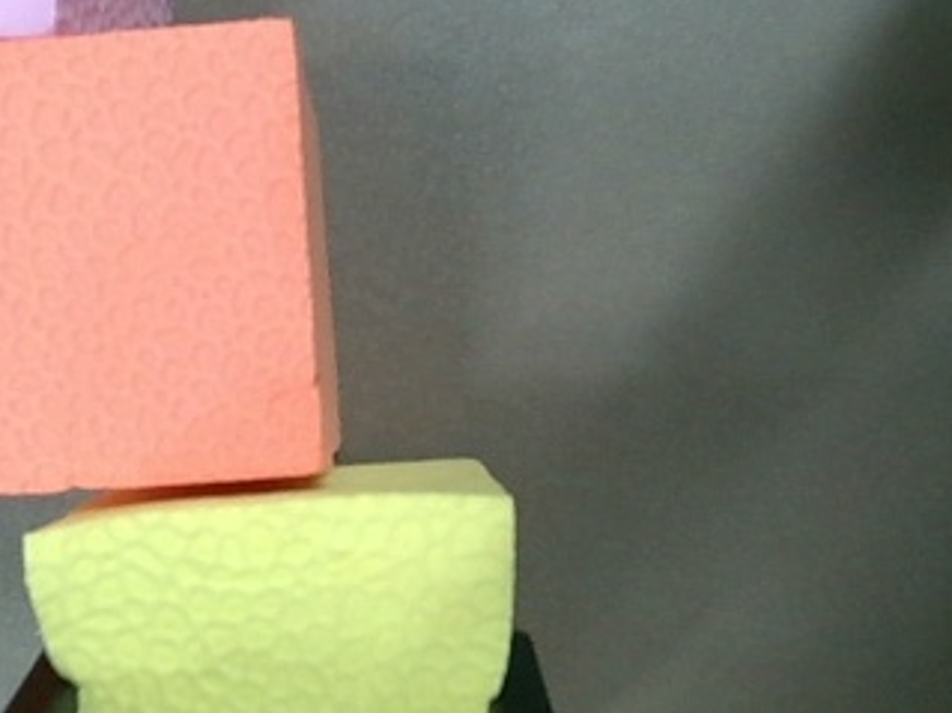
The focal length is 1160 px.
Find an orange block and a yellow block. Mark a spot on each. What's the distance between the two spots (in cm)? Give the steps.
Orange block: pixel (94, 252), depth ≈ 14.2 cm
Yellow block: pixel (285, 660), depth ≈ 13.6 cm
Difference across the image ≈ 5.4 cm
Depth difference = 14.2 − 13.6 = 0.6 cm
Distance = √(difference across the image² + depth difference²) = √(5.4² + 0.6²) = 5.4 cm
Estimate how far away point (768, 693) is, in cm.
20.3
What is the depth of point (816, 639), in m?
0.203
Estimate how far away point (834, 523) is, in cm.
20.4
